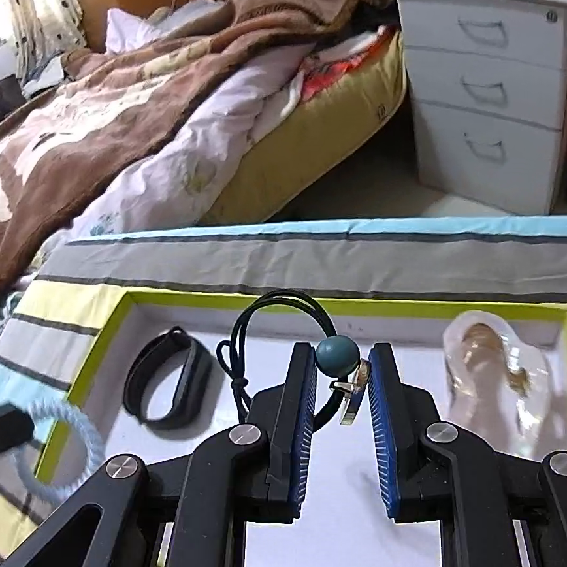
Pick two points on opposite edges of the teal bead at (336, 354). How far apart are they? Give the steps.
True size ≈ 1.3 cm
Opposite edges: (333, 335), (341, 378)
Size in pixels = √((341 − 333)² + (378 − 335)²) = 44 px
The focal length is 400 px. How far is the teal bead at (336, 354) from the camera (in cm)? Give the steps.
Distance from the camera = focal length × true size / size in pixels = 400 × 1.3 / 44 = 11.8 cm
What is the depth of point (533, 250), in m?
0.25
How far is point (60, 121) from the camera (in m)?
0.96
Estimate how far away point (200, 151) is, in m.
0.58
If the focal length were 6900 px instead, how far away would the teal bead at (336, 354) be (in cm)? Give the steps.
Distance from the camera = focal length × true size / size in pixels = 6900 × 1.3 / 44 = 203.9 cm
